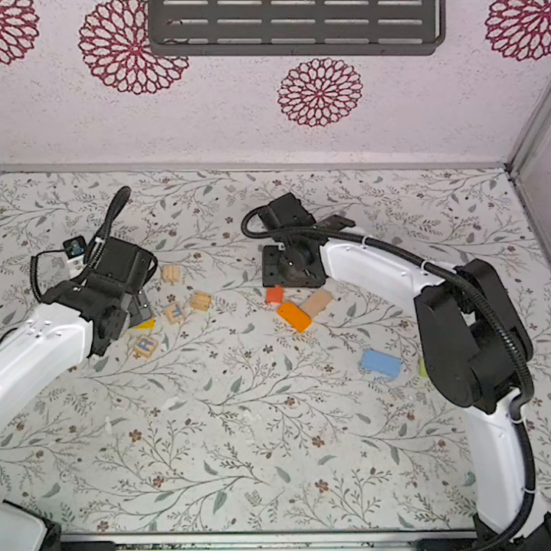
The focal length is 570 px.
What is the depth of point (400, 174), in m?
1.241
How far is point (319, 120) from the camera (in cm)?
121.0
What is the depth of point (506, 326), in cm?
58.1
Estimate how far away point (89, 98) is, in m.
1.148
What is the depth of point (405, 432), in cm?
88.1
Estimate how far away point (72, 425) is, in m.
0.883
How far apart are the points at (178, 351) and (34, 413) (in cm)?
24.6
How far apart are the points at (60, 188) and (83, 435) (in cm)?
53.8
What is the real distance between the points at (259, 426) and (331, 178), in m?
0.565
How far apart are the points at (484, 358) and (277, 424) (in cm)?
40.6
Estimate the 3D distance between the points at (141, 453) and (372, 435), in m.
0.353
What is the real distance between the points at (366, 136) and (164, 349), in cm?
63.6
